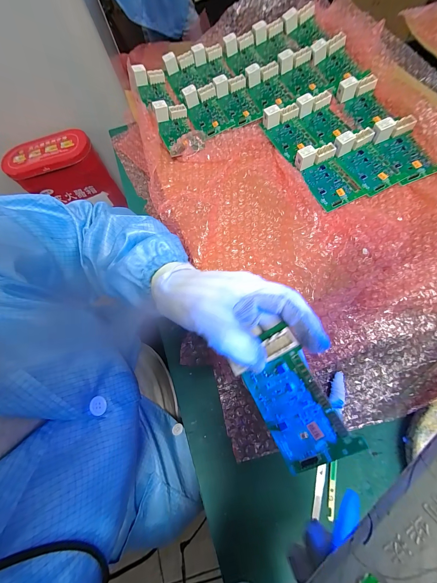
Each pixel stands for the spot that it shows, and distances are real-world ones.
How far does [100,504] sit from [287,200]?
1.245 ft

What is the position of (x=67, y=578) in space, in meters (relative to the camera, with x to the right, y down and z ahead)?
(-0.113, 0.215, 0.166)

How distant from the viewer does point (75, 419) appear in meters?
0.22

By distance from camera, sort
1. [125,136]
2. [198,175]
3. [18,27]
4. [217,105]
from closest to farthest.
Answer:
[198,175] → [217,105] → [125,136] → [18,27]

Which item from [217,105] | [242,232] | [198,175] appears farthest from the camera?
[217,105]

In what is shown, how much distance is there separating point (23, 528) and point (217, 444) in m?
0.17

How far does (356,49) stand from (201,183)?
35.1 cm

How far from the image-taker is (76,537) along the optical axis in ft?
0.59

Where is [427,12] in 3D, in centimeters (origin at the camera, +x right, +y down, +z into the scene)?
(43.0, -57.2, 45.8)

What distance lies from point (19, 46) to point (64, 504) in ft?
4.02

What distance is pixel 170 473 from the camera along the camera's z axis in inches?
14.60

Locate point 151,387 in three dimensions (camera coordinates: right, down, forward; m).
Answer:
(-0.120, 0.174, 0.401)

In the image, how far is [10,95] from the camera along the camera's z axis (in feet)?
2.75

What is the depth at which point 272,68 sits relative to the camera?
381mm

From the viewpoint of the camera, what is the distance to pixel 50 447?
0.635 feet

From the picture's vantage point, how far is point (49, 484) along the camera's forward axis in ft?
0.59

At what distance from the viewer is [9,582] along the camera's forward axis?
140mm

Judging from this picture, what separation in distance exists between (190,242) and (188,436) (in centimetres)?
23.8

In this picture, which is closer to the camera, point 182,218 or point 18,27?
point 182,218

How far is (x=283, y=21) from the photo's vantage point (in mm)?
407

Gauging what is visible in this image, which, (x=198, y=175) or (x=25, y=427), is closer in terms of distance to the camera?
(x=25, y=427)

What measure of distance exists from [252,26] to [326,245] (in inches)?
17.94

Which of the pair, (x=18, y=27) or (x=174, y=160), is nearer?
(x=174, y=160)
